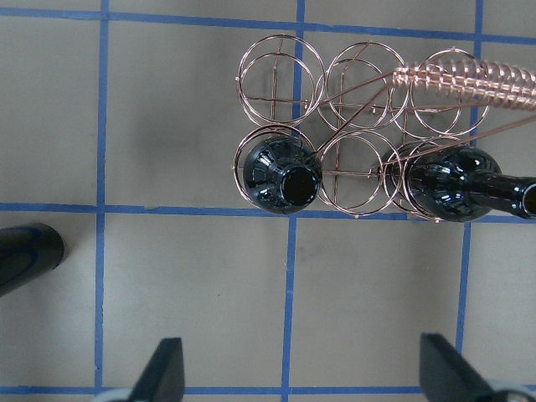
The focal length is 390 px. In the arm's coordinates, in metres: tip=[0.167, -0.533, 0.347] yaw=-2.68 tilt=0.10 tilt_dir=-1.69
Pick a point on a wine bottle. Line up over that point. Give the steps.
Wine bottle: pixel (298, 176)
Where the gripper would land: (265, 244)
Error right in the image: about 0.012 m
Error up in the image: about 0.074 m
Image right, in the arm's axes = (cos(yaw), sin(yaw)) = (cos(-2.68), sin(-2.68)) = (-0.895, -0.445)
Image up, in the arm's axes = (-sin(yaw), cos(yaw)) = (0.445, -0.895)
Move = error right * image right + error up * image up = 0.012 * (-0.895, -0.445) + 0.074 * (0.445, -0.895) = (0.022, -0.072) m
New position = tip + move = (0.167, -0.533) + (0.022, -0.072) = (0.189, -0.605) m
Distance to move = sqrt(0.022^2 + (-0.072)^2) = 0.075 m
Already lined up (within 0.02 m)? 0.075 >= 0.02, so no
